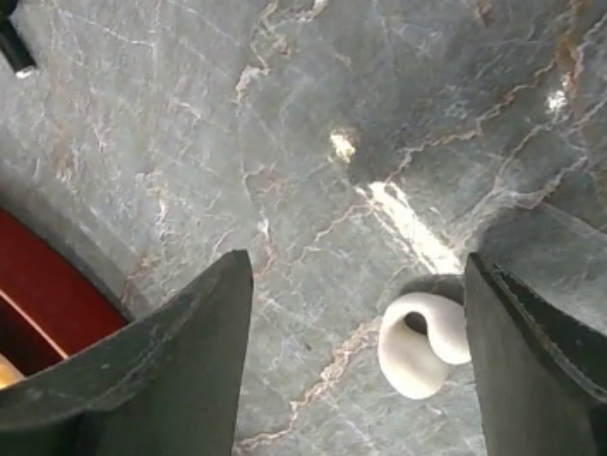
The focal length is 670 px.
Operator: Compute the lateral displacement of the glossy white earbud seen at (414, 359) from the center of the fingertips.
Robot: right 0.5 in
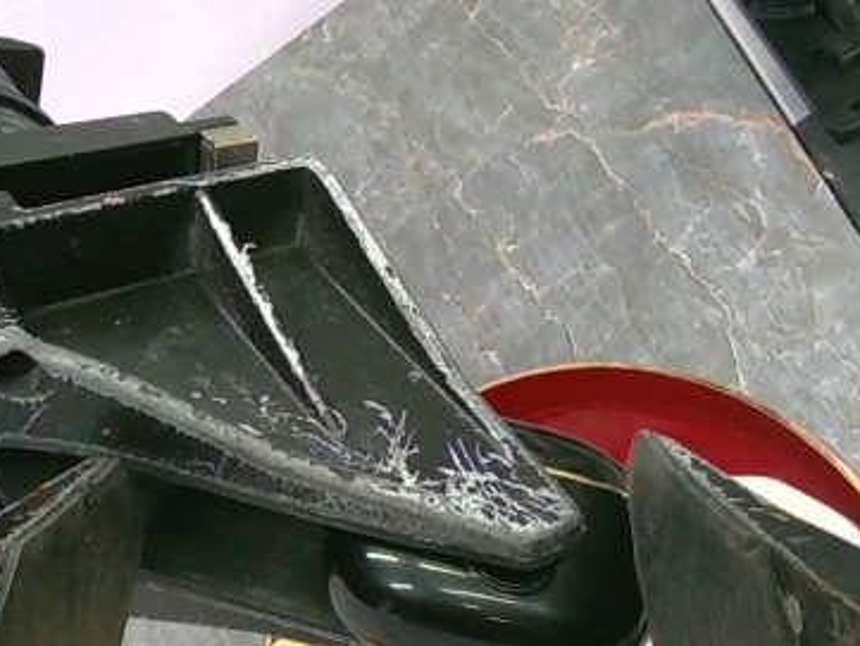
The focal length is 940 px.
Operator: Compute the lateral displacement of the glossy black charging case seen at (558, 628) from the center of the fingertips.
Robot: right 1.0 in
